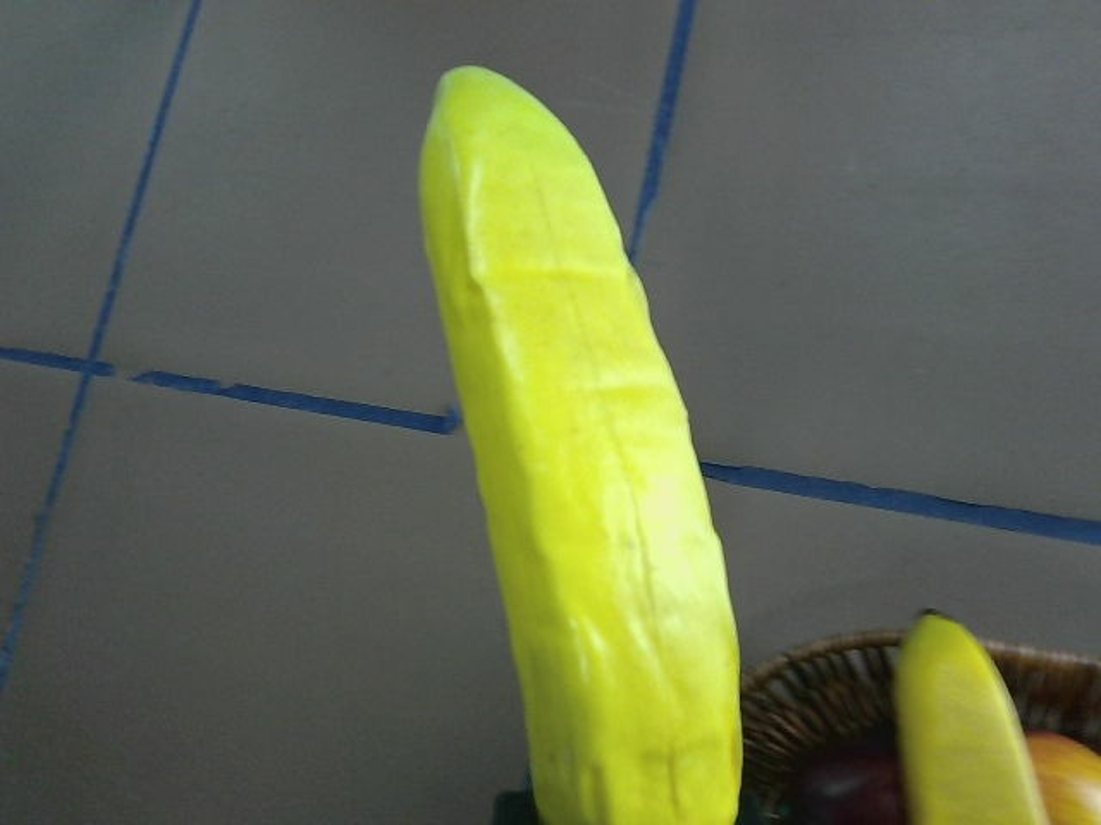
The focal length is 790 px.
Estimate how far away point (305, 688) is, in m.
0.46
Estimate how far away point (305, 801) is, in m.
0.44
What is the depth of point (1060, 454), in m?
0.35
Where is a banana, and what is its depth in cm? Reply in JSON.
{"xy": [590, 482], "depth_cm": 13.8}
